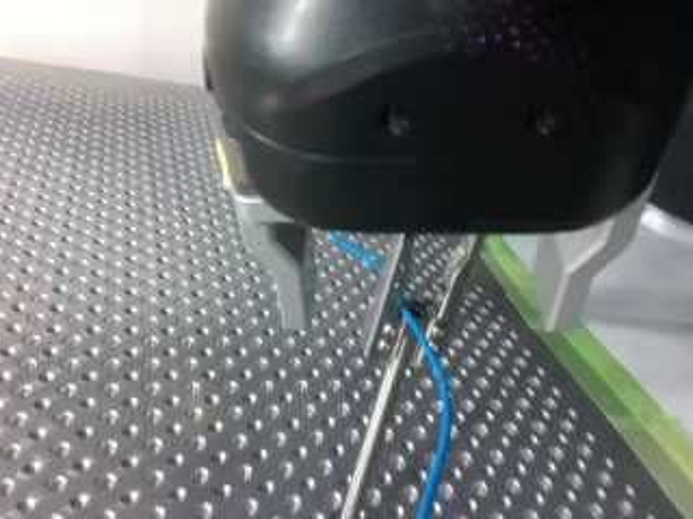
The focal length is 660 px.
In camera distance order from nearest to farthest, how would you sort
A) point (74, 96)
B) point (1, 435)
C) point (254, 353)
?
point (1, 435) → point (254, 353) → point (74, 96)

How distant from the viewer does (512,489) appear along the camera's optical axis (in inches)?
13.52

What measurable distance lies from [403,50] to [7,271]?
40.2 cm

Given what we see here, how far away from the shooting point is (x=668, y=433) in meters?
0.410

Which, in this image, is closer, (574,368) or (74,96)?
(574,368)

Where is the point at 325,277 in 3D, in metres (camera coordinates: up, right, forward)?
(-0.014, -0.015, 0.489)

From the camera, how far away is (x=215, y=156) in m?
0.642

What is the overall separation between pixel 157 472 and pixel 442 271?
0.299 meters

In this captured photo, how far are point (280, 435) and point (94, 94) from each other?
50.7cm

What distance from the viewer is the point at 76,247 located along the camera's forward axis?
1.492 ft

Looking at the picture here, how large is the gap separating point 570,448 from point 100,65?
2.322ft

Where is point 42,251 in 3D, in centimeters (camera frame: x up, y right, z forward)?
(0.5, -19.7, 43.9)

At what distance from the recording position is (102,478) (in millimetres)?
295

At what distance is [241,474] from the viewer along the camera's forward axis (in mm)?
313

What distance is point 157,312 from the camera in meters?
0.408

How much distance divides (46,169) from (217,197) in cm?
13.3

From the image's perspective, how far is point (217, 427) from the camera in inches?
13.32

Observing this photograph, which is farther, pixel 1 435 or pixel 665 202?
pixel 665 202

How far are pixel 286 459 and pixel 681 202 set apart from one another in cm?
69.8

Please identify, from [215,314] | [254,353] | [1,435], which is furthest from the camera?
[215,314]

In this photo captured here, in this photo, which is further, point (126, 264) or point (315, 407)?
point (126, 264)

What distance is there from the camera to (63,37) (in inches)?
31.58

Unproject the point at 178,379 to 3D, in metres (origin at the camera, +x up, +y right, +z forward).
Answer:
(-0.065, -0.091, 0.361)
